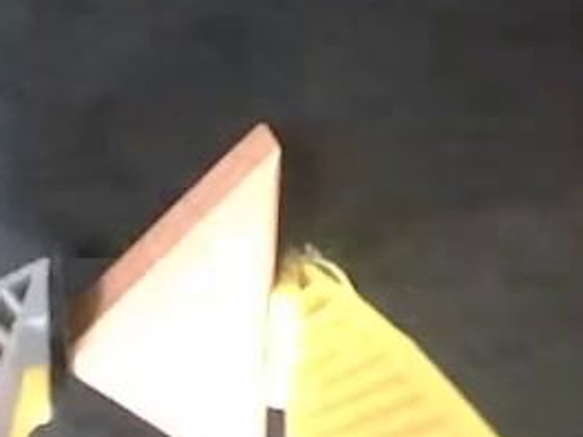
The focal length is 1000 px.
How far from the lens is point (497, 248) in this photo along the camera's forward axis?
0.126 meters

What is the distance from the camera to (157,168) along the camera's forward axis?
11.0cm

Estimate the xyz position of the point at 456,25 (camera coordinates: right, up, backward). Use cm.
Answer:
(1.7, 2.0, -10.8)

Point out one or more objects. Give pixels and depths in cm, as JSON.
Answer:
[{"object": "small pale triangle", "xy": [202, 310], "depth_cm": 11.5}]

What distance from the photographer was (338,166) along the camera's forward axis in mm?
115

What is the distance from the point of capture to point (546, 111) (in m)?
0.117

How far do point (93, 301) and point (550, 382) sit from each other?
6.2 cm

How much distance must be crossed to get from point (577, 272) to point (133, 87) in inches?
2.36

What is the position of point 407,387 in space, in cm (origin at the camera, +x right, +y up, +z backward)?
(1.1, -1.7, -10.5)

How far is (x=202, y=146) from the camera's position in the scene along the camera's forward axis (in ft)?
0.361

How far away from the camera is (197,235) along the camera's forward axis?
0.112m

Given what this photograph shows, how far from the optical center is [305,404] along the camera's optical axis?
0.339 feet

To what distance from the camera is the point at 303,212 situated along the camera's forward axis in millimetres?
117

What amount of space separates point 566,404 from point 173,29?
0.076m

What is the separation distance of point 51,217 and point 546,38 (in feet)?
0.186
